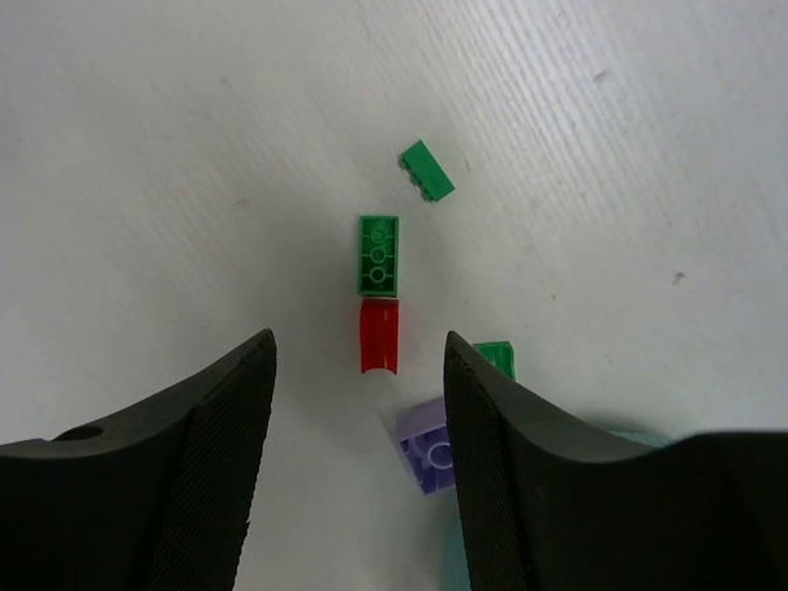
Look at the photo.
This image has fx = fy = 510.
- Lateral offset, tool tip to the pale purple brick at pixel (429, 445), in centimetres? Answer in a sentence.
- The lateral offset of the pale purple brick at pixel (429, 445) from the gripper fingertips is 2.8 cm to the right.
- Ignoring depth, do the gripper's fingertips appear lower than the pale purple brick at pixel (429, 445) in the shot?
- No.
